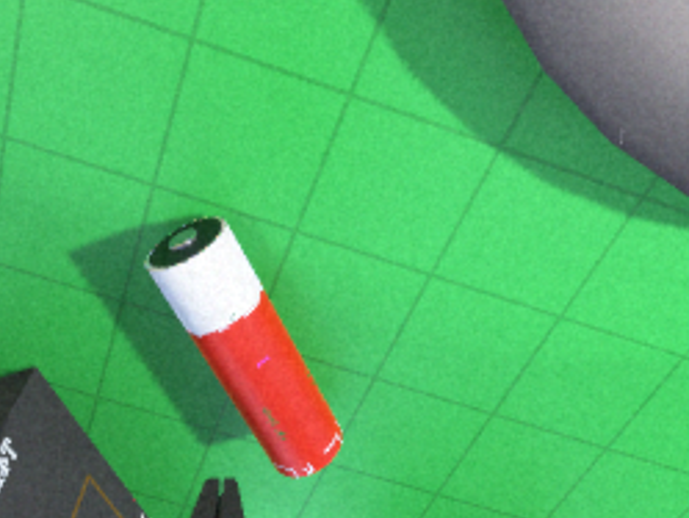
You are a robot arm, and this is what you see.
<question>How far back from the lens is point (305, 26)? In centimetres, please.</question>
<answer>Around 13.6 cm.</answer>
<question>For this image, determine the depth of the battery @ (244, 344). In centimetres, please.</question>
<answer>Roughly 15.2 cm.</answer>
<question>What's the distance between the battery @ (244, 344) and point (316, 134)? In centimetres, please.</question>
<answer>I get 5.1 cm.</answer>
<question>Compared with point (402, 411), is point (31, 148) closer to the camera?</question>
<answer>Yes</answer>
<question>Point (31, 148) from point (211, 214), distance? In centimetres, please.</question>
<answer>Straight line: 4.4 cm.</answer>
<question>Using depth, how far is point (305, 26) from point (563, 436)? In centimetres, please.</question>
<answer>That's roughly 13.5 cm.</answer>
